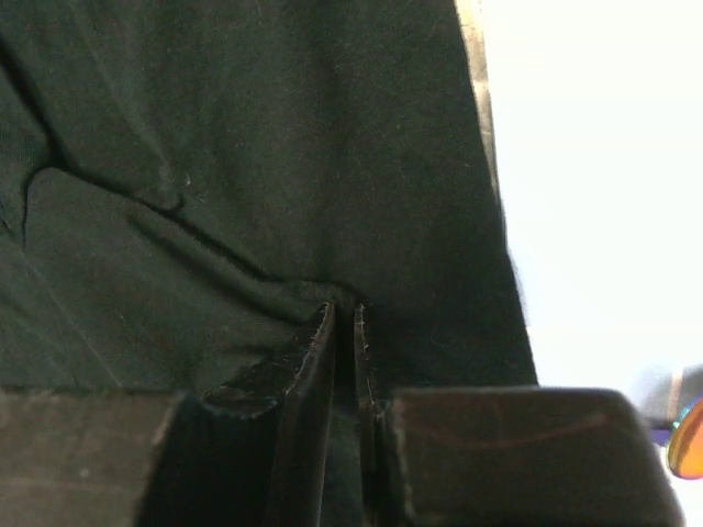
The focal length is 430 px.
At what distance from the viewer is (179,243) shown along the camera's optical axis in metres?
0.144

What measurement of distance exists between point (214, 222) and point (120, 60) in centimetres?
5.3

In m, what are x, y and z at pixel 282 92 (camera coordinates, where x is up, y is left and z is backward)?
(0.047, 0.022, -0.120)

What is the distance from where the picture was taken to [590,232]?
0.128 meters

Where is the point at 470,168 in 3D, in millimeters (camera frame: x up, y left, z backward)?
(26, -31, -122)

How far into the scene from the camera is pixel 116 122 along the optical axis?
134 mm

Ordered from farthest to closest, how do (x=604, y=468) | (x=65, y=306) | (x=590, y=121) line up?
(x=65, y=306), (x=590, y=121), (x=604, y=468)

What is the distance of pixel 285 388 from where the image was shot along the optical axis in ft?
0.255

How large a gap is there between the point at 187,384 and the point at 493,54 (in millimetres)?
151

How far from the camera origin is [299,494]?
0.079 meters

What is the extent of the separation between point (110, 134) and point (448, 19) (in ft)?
0.353

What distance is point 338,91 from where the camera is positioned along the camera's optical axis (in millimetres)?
119

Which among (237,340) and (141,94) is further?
(237,340)

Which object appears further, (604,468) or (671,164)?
(671,164)

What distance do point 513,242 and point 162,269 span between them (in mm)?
116

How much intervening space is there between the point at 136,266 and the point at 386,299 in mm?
87

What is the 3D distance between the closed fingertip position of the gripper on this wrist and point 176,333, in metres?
0.062

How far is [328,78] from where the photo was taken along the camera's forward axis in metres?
0.118

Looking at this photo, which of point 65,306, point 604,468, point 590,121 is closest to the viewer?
point 604,468

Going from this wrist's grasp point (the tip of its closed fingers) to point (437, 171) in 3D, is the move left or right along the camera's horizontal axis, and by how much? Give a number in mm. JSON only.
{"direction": "right", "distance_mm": 27}

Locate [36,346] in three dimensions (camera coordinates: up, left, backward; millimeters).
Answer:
(-34, 130, -172)

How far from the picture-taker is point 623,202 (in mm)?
123

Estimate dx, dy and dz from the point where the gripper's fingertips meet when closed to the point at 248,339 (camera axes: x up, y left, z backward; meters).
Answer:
(-0.009, 0.034, -0.002)

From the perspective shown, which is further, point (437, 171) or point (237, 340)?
point (237, 340)

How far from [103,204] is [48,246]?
29mm

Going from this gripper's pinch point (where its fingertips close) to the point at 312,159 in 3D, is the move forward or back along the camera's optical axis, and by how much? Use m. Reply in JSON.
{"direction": "back", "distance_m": 0.024}

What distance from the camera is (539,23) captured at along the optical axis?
107 mm
